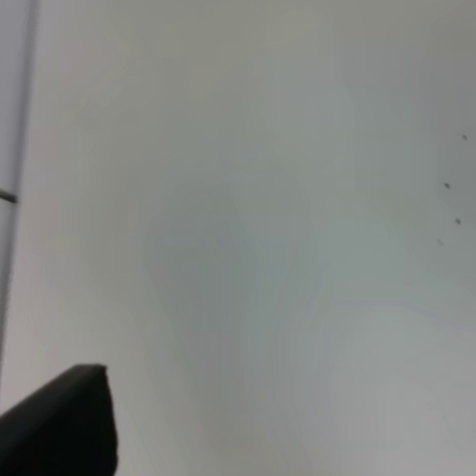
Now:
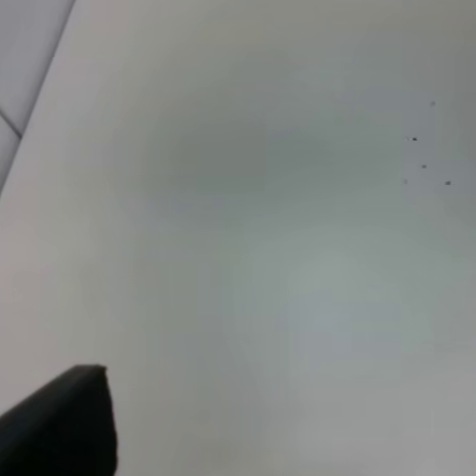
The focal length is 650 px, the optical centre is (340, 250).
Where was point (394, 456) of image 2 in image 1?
out of view
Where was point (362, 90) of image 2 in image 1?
[378, 120]
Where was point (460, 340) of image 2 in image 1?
out of view
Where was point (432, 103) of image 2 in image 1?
[463, 134]
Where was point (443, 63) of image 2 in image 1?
[474, 75]
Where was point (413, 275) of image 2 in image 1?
[451, 355]
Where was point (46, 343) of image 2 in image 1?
hidden
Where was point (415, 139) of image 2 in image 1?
[445, 184]
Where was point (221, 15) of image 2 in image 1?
[198, 17]
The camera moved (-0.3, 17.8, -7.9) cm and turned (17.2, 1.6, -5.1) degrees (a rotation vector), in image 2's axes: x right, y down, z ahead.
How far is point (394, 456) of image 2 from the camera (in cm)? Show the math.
In image 1: out of view, so can't triangulate
Depth ≈ 41.1 cm
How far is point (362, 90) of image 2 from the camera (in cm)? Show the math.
In image 1: (378, 120)
Lens distortion: small
Without the rotation = (378, 120) rotated by (-17.2, -1.6, 5.1) degrees = (362, 320)
Disparity in y = 320 − 90 = 230 px
Pixels from centre = 320 − 250 = 70 px
Depth = (focal length × move down − pixels from centre × move ahead) ÷ disparity = (650 × 17.8 − 70 × (-7.9)) ÷ 230 = (11570 − (-553)) ÷ 230 = 12123 ÷ 230 = 52.7 cm
